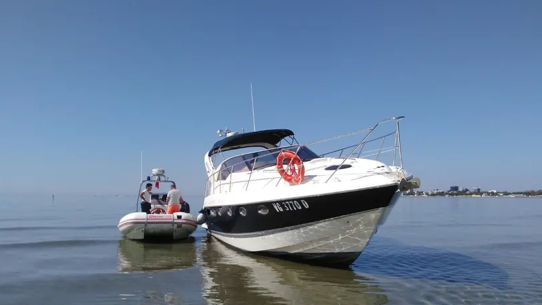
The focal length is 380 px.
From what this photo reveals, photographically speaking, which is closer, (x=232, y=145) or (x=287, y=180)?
(x=287, y=180)

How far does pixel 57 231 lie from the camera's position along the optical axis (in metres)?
17.4

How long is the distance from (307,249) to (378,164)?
2.60 metres

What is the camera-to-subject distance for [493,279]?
26.9 feet

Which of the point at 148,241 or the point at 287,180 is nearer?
the point at 287,180

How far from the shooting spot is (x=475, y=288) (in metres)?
7.44

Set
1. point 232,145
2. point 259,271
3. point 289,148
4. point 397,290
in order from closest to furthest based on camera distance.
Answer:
point 397,290, point 259,271, point 289,148, point 232,145

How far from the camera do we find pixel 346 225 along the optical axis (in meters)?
8.01

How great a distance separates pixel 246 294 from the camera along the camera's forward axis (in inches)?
271

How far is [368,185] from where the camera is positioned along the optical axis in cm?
751

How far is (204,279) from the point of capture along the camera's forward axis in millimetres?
8116

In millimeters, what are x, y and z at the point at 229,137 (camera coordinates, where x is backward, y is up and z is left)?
(-12994, 508, 1427)

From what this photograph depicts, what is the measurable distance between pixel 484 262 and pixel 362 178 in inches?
202

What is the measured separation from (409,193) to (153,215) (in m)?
8.19

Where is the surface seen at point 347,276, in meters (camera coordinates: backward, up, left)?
(-8.32, -2.73, -1.69)

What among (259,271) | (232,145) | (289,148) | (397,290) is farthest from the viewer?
(232,145)

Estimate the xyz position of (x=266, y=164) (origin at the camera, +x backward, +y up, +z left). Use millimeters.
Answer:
(-10844, -338, 143)

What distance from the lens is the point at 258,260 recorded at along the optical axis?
9.70 m

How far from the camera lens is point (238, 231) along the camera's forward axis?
33.9 ft

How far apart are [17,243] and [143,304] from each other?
9.50m

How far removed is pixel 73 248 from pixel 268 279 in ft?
25.9

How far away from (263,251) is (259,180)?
6.06 ft
